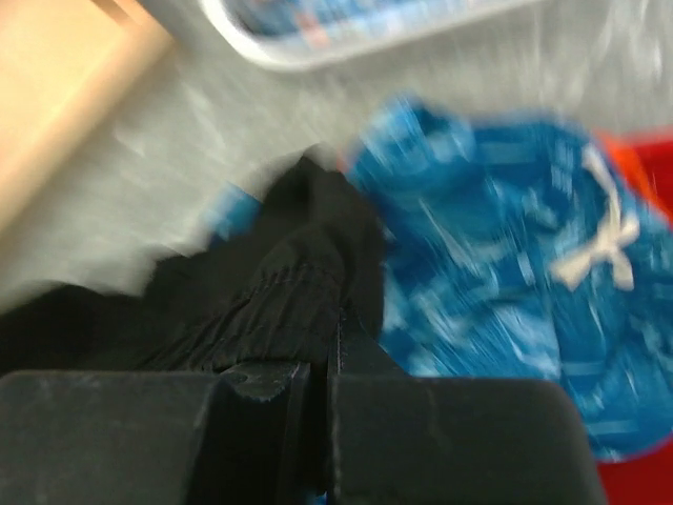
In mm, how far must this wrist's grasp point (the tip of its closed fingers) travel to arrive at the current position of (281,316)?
49

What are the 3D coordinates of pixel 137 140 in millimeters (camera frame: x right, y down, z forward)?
(-229, -121, 453)

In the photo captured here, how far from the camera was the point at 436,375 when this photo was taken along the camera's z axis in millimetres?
340

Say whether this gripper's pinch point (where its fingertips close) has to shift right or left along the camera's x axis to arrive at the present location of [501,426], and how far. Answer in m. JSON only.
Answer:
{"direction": "right", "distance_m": 0.017}

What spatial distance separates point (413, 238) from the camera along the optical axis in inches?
12.61

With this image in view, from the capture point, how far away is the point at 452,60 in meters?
0.42

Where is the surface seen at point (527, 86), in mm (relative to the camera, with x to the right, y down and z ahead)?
(181, -162, 407)

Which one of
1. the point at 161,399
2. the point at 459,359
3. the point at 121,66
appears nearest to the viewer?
the point at 161,399

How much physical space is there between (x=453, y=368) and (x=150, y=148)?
0.38 m

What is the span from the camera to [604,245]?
0.32 meters

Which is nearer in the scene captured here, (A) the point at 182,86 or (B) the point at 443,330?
(B) the point at 443,330

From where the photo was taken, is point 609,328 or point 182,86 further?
point 182,86

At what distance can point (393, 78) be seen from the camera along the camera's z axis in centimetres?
42.2

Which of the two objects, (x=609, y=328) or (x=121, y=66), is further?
(x=121, y=66)

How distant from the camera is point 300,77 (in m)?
0.43

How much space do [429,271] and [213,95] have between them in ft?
0.99

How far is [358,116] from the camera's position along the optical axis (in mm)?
425

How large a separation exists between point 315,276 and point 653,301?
0.36m

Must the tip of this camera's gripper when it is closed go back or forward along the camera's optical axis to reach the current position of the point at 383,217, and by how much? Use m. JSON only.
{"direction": "forward", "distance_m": 0.166}

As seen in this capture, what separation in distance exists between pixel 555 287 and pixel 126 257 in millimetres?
431

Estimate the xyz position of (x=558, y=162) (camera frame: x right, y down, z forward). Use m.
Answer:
(0.157, -0.064, 0.302)

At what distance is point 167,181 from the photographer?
1.468ft

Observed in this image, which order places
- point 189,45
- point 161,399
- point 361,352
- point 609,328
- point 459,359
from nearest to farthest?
point 161,399 → point 361,352 → point 459,359 → point 609,328 → point 189,45

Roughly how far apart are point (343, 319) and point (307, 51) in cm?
29.9

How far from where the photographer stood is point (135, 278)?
44.7 centimetres

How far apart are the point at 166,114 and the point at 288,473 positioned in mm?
466

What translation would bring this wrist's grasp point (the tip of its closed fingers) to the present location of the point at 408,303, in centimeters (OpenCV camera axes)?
(5.7, 2.5, 18.9)
